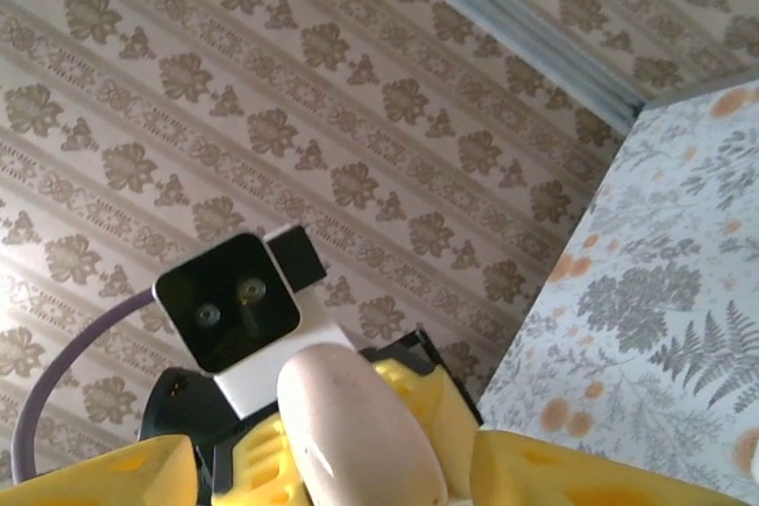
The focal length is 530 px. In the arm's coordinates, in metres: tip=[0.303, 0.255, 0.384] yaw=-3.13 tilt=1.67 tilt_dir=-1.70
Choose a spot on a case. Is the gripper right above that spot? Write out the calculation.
Case: pixel (365, 460)
Spot straight below the gripper: (341, 461)
Gap right in the picture ≈ 0.003 m
Gap up in the picture ≈ 0.000 m
Picture right, in the arm's axes = (cos(yaw), sin(yaw)) = (cos(-3.13), sin(-3.13)) = (-1.000, -0.012)
Picture up, in the arm's axes = (-sin(yaw), cos(yaw)) = (0.012, -1.000)
Move = gap right * picture right + gap up * picture up = 0.003 * (-1.000, -0.012) + 0.000 * (0.012, -1.000) = (-0.003, 0.000) m
Target = tip + move = (0.303, 0.255) + (-0.003, 0.000) = (0.300, 0.255) m
Distance to move = sqrt((-0.003)^2 + 0.000^2) = 0.003 m
Lined up (within 0.02 m)? 0.003 < 0.02, so yes
